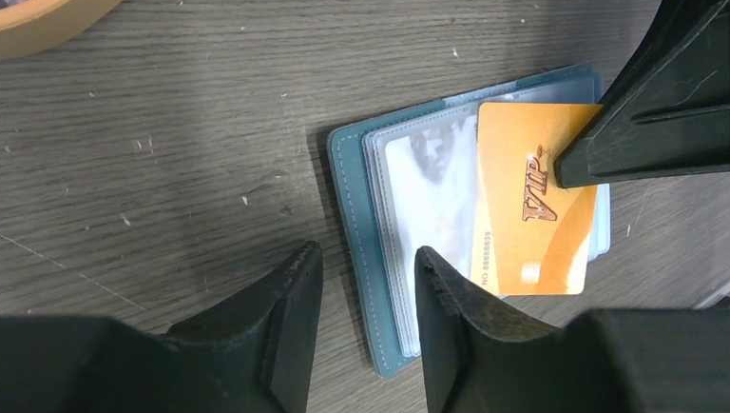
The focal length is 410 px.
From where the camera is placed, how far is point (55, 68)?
10.6cm

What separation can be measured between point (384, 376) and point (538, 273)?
8.3 cm

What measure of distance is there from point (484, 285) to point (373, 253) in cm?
6.2

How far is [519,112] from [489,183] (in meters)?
0.03

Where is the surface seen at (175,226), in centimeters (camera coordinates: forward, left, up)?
(12.7, 5.8, -0.6)

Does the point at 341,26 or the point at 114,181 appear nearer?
the point at 114,181

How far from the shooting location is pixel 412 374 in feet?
0.61

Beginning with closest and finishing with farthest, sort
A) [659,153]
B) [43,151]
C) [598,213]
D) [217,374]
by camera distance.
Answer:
[217,374] → [43,151] → [659,153] → [598,213]

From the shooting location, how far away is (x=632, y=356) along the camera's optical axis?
3.2 cm

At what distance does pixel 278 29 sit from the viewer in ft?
0.43

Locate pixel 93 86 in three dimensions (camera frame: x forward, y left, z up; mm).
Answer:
(110, 73, 32)

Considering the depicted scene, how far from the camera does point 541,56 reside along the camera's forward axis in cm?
19.7

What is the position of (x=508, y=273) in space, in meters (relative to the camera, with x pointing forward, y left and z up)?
(0.185, -0.065, -0.030)

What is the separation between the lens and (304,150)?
0.14m

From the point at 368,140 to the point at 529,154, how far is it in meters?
0.07

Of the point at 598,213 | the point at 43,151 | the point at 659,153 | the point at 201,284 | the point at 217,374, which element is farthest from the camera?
the point at 598,213

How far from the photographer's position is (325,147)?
0.15 meters

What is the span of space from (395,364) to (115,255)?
0.11 metres

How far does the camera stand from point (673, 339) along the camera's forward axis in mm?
33

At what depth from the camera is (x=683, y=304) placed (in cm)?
33.2

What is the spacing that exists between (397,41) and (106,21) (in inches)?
3.70

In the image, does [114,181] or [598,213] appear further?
[598,213]

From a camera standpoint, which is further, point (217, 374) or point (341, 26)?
point (341, 26)
